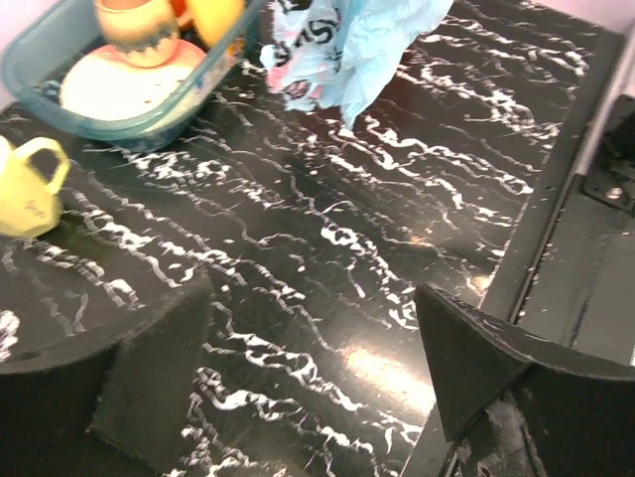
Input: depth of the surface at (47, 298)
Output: around 17.3 in
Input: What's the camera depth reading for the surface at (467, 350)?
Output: around 4.1 in
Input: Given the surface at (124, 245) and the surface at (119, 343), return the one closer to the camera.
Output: the surface at (119, 343)
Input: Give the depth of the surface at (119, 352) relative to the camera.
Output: around 3.4 in
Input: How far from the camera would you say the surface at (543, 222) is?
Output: around 19.1 in
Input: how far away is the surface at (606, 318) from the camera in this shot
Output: around 16.8 in
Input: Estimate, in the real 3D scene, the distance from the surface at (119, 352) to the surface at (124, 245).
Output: around 16.8 in
